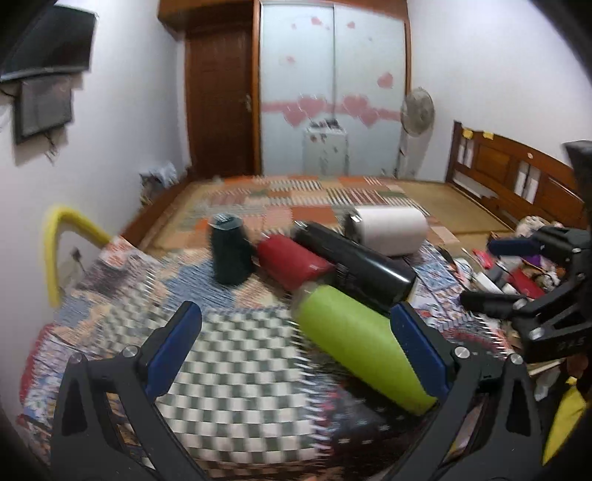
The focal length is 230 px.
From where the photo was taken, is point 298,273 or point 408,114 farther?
point 408,114

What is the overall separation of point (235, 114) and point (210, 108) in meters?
0.333

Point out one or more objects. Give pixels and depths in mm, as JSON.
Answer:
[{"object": "green cup", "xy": [363, 344], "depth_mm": 175}, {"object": "checkered cloth", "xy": [237, 374], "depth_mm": 201}, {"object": "patterned bed", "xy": [122, 274], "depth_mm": 483}]

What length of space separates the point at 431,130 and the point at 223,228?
6.955 feet

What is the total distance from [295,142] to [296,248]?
1993 mm

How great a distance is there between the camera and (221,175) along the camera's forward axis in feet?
9.014

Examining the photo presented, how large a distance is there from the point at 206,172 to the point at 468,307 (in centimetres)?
299.3

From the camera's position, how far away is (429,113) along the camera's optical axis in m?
1.476

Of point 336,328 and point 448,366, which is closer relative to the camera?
point 448,366

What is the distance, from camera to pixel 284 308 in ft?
0.940

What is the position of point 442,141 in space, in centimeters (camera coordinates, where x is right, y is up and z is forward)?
(124.7, 82.8, 151.9)

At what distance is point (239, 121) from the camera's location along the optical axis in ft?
7.887

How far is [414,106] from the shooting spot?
4.703ft

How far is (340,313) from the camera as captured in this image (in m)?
0.201

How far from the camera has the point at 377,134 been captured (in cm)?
204.5

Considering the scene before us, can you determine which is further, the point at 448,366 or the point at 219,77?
the point at 219,77

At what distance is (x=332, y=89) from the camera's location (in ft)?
5.883

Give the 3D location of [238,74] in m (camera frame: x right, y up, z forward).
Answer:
(-0.680, 1.913, 2.080)
